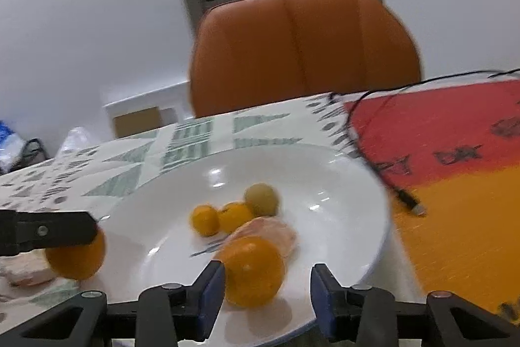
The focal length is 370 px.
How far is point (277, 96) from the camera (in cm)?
74.5
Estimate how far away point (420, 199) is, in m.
0.274
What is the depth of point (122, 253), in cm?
24.9
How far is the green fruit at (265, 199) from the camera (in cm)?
26.4
